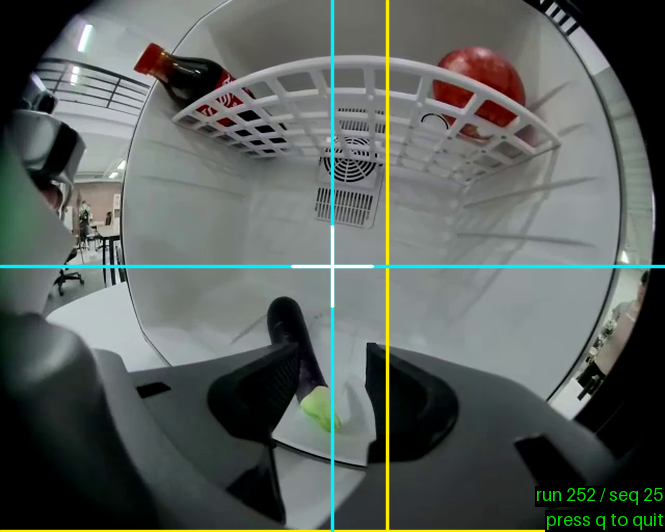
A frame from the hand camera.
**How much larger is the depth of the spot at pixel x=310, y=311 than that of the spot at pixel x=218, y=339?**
approx. 10.8cm

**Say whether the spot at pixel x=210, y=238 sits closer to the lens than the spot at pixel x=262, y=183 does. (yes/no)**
yes

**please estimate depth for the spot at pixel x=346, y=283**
approx. 25.6cm

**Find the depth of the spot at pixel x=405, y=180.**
approx. 20.4cm

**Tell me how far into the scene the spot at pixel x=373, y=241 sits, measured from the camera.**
approx. 23.4cm

